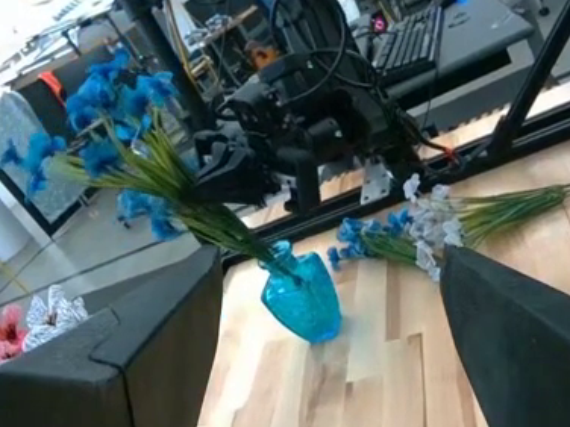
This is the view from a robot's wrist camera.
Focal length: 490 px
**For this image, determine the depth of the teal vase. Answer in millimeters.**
572 millimetres.

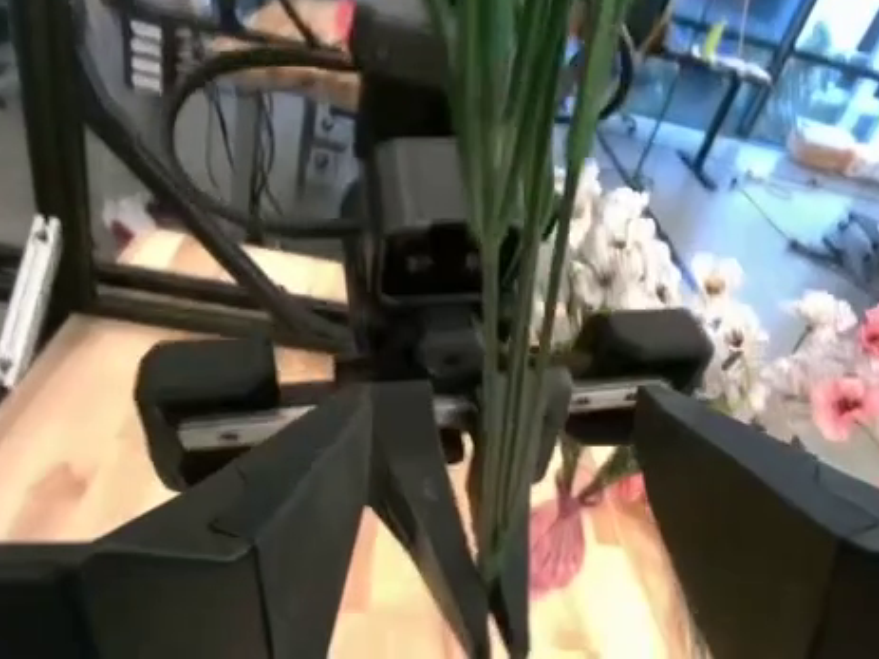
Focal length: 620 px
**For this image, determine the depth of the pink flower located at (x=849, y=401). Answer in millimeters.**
290 millimetres.

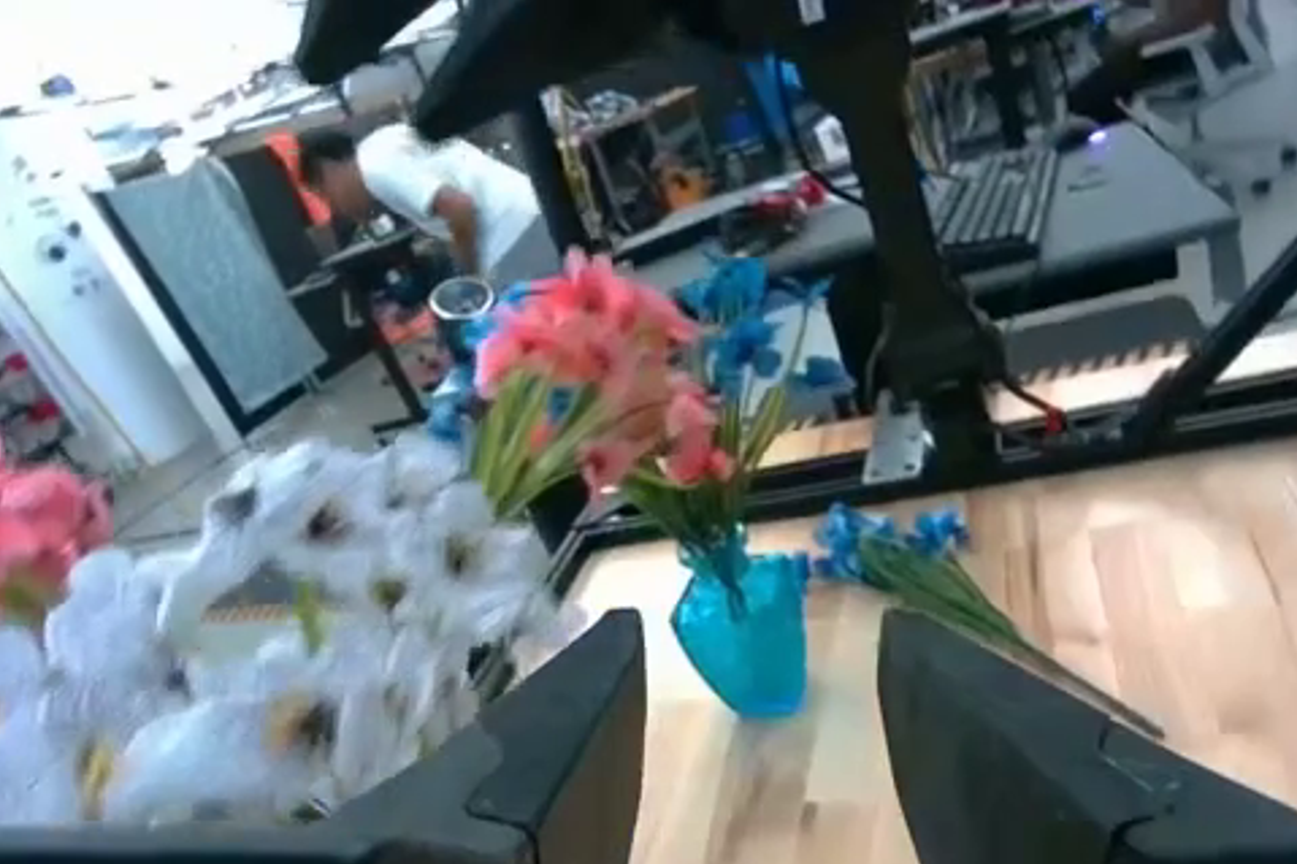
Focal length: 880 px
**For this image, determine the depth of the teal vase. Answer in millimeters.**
546 millimetres.

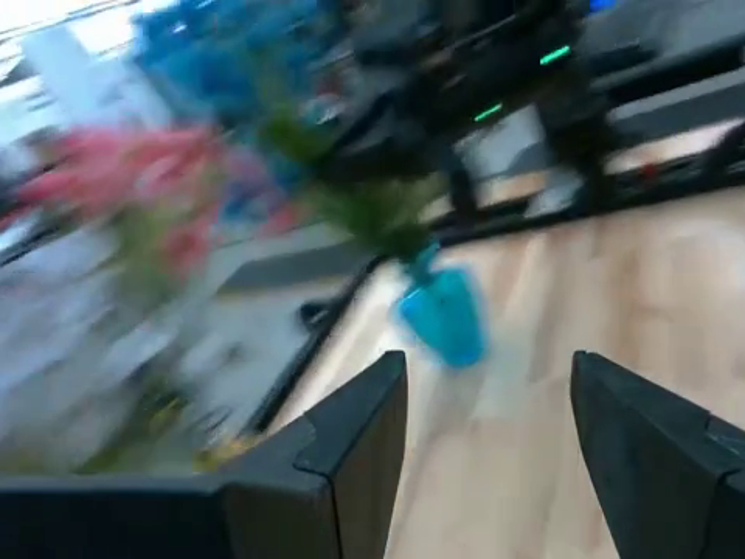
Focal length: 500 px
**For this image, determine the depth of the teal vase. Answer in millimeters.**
506 millimetres.

